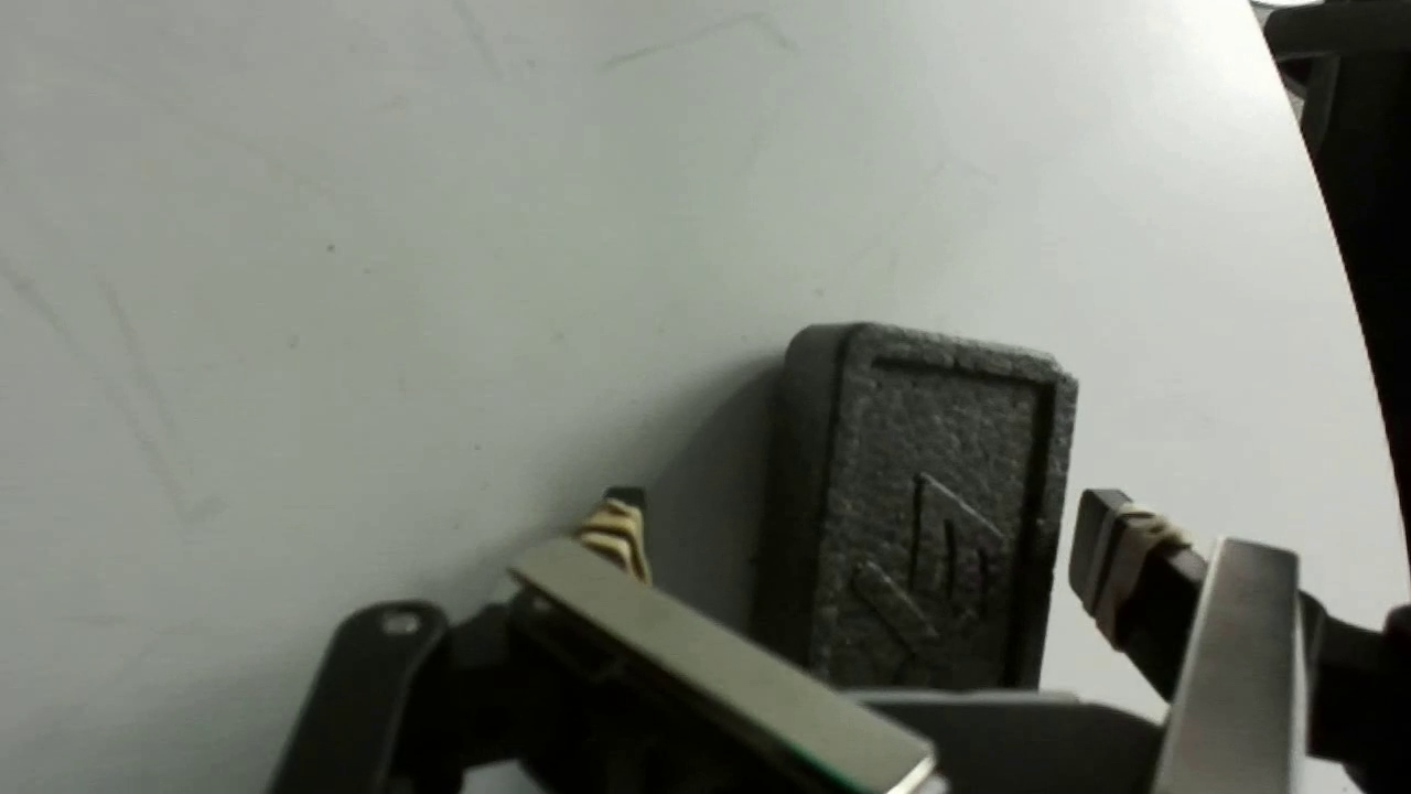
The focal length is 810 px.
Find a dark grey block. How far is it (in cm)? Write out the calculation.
Pixel: (923, 417)
Edge pixels: (770, 493), (1059, 531)
Apparent span = √((1059 − 770)² + (531 − 493)²) = 291 px
Real span ≈ 5.5 cm
Distance = focal length × real span ÷ apparent span = 810 × 5.5 ÷ 291 = 15.3 cm
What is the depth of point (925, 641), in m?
0.147
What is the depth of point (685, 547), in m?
0.170
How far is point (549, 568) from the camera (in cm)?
11.7
